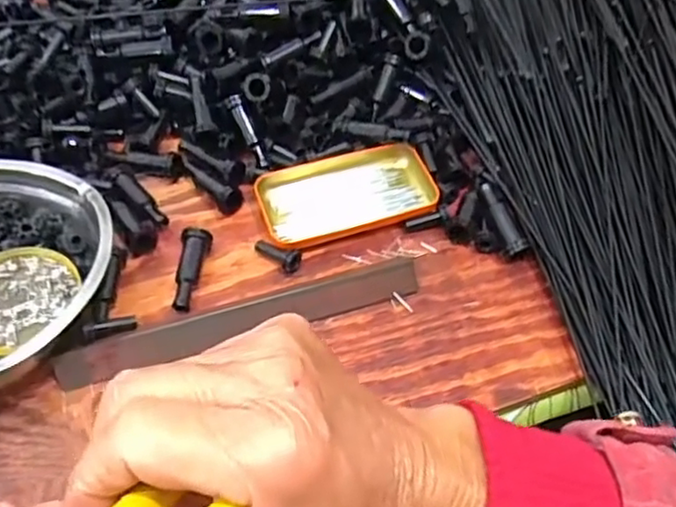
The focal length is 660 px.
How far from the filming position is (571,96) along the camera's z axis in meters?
0.57

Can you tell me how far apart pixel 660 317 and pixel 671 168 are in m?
0.13

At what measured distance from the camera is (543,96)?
1.904 ft

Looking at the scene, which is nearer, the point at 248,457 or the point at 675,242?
the point at 248,457

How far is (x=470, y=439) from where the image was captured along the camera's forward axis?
249 millimetres

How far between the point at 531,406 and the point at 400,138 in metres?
0.25

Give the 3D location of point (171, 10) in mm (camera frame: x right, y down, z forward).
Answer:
(-164, -240, 652)

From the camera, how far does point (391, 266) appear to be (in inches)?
20.26

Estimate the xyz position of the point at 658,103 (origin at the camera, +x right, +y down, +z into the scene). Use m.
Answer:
(0.273, -0.128, 0.564)

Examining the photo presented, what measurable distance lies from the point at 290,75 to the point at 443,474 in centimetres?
45.3

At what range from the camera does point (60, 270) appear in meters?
0.49

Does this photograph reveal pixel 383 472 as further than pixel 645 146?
No

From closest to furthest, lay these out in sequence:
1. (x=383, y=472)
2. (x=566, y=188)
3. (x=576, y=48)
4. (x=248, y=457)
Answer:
(x=248, y=457) < (x=383, y=472) < (x=566, y=188) < (x=576, y=48)

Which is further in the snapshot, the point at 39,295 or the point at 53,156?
the point at 53,156

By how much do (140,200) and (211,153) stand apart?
0.242 ft

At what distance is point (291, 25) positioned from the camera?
24.20 inches

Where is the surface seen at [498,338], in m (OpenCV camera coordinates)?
(0.119, 0.063, 0.493)

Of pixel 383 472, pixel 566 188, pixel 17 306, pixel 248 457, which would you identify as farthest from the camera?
pixel 566 188

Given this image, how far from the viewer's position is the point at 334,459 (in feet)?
0.65

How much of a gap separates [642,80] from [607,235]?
16.0cm

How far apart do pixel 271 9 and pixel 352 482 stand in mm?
511

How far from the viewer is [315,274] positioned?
1.722ft

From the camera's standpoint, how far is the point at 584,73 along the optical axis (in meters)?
0.58
